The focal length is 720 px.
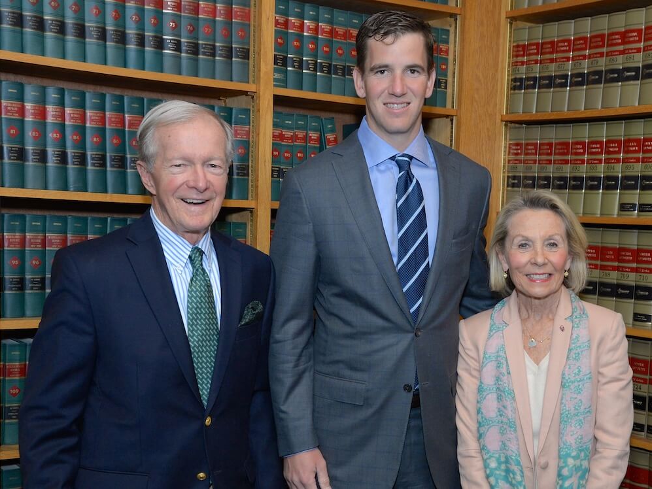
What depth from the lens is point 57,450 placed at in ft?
5.01

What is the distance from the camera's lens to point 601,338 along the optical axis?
1.96 metres

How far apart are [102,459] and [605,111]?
89.0 inches

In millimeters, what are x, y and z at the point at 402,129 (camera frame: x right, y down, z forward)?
(214, -323, 2002)

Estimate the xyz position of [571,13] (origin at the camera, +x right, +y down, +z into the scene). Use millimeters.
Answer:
(1038, -976, 3022)

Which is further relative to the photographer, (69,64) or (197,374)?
(69,64)

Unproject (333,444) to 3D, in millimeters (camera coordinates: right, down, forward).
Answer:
(21, 546, 1957)

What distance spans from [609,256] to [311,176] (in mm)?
1530

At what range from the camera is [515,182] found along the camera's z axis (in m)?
3.17

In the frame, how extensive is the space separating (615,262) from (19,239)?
7.43ft

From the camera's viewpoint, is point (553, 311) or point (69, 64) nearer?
point (553, 311)

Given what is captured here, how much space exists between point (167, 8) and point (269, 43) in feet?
1.32

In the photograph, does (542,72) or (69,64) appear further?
(542,72)

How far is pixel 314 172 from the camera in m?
1.98

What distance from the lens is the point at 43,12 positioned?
2414 mm

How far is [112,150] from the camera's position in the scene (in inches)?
101

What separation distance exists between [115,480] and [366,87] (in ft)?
4.01

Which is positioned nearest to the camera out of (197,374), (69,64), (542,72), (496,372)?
(197,374)

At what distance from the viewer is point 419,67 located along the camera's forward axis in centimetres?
201

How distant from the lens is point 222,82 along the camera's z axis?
2.69 meters

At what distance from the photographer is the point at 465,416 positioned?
2.01m

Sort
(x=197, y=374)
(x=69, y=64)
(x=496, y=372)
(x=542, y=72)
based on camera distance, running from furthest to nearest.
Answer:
1. (x=542, y=72)
2. (x=69, y=64)
3. (x=496, y=372)
4. (x=197, y=374)

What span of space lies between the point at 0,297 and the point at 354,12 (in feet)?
6.03
